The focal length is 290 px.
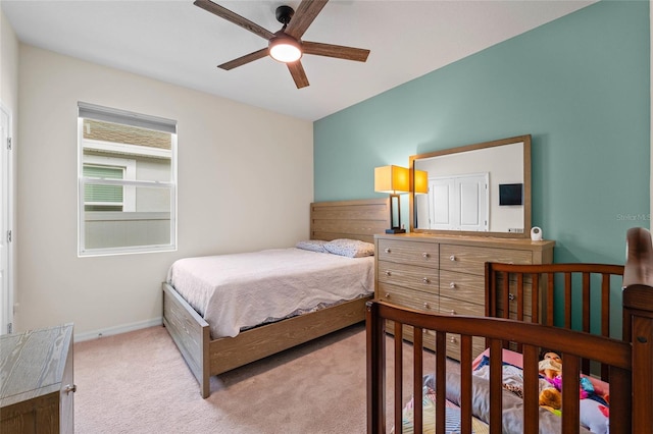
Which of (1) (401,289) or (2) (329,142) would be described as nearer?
(1) (401,289)

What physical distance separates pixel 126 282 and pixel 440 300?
3036 mm

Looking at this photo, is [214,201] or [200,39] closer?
[200,39]

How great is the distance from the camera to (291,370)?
2.19 metres

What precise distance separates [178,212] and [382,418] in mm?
3074

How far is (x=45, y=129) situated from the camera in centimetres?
258

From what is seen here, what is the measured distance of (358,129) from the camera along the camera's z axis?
377cm

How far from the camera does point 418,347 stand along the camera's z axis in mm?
816

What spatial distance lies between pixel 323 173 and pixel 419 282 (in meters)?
2.38

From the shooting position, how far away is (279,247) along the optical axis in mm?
4137

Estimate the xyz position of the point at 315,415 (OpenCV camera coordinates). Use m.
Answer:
(-0.06, 1.18, 1.72)

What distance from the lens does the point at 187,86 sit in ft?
10.7

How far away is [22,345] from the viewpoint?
1.04 m

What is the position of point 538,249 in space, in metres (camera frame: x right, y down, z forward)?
(1.38, 0.21, 1.89)

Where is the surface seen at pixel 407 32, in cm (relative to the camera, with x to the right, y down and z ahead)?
(64, -146, 228)

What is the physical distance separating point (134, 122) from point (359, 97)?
2537 millimetres

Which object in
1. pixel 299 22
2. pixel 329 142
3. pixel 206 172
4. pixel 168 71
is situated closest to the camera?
pixel 299 22

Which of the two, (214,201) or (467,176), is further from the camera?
(214,201)

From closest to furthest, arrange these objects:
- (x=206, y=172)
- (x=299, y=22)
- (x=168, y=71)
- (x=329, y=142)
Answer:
(x=299, y=22)
(x=168, y=71)
(x=206, y=172)
(x=329, y=142)

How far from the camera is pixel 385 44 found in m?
2.45

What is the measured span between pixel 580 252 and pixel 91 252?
167 inches

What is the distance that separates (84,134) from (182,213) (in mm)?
1155

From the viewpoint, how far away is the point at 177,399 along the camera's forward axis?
73.0 inches
